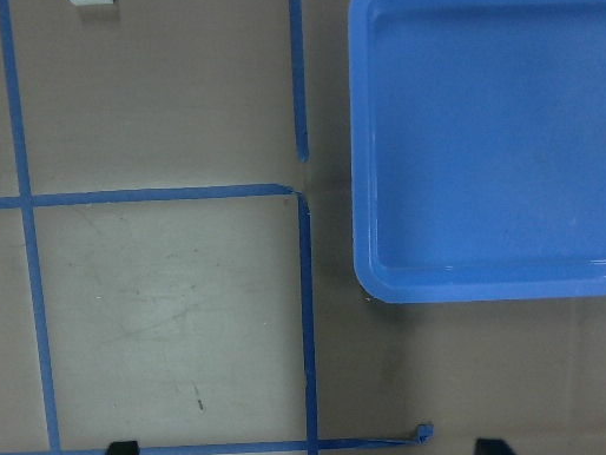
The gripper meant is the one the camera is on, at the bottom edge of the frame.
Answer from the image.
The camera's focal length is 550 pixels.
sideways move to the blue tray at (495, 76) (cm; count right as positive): +18.0
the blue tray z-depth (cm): 45.8
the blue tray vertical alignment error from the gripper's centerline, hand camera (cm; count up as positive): +17.1
